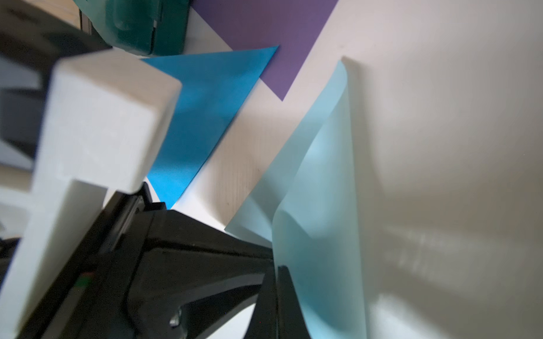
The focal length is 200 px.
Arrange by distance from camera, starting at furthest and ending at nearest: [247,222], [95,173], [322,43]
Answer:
[247,222] > [322,43] > [95,173]

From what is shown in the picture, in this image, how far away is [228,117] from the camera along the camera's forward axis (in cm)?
14.6

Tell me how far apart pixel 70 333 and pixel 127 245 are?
31 millimetres

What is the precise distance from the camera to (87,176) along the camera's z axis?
5.4cm

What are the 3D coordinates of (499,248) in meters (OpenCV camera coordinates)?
(0.076, 0.025, 0.066)

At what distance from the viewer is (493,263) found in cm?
6.7

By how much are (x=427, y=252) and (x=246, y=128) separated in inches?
4.35

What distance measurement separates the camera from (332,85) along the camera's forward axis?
0.092 m

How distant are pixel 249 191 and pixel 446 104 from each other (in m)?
0.112

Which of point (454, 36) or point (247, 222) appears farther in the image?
point (247, 222)

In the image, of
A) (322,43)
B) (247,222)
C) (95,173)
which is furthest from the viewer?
(247,222)

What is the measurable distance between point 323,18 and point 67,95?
0.101 metres

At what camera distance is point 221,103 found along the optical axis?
0.143 metres

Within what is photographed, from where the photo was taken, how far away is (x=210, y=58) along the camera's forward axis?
132 millimetres

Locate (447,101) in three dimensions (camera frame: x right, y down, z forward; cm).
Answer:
(6.1, -2.2, 6.8)

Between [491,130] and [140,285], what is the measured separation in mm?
134

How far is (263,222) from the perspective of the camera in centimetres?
13.8

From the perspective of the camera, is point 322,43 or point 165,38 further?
point 165,38

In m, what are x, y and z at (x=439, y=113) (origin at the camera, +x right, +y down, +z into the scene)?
(0.060, -0.019, 0.070)

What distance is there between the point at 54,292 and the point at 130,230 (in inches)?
1.18

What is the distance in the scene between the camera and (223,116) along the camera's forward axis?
14.8cm

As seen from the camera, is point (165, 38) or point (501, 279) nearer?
point (501, 279)

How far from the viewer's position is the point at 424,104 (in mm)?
72
